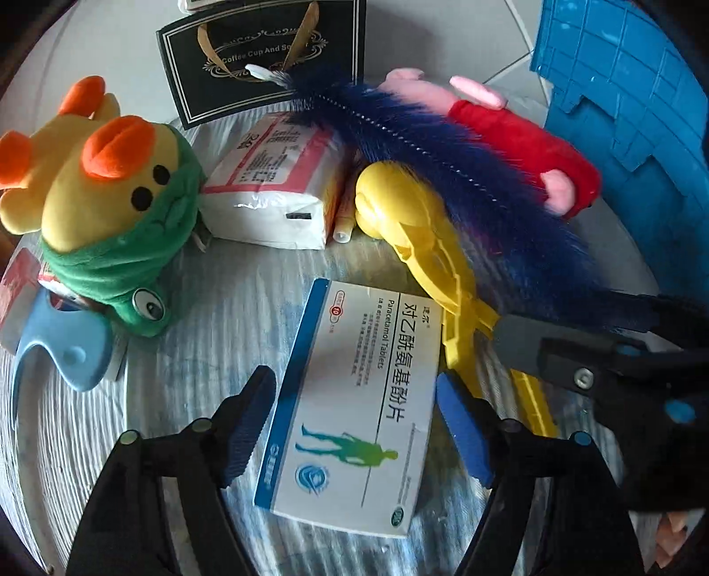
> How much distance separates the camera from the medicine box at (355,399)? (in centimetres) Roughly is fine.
12 centimetres
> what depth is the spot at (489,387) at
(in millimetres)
138 millimetres
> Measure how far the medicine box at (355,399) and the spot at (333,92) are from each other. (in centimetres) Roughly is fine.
21 centimetres
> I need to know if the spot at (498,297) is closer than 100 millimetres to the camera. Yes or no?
No
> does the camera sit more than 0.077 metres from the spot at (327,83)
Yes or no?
Yes
